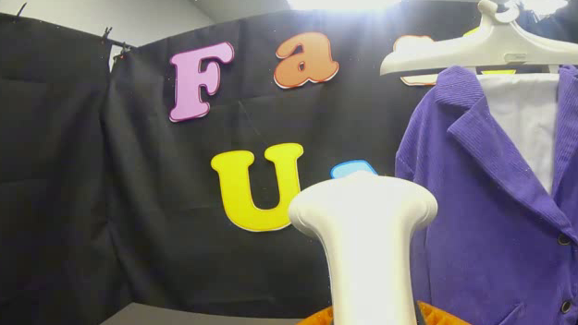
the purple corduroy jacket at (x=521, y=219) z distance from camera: 27.9 cm
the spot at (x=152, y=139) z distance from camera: 101.9 cm
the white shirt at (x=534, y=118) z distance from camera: 30.0 cm
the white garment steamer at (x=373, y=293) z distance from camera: 10.9 cm
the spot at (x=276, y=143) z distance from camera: 99.7 cm
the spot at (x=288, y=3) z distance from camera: 267.4 cm
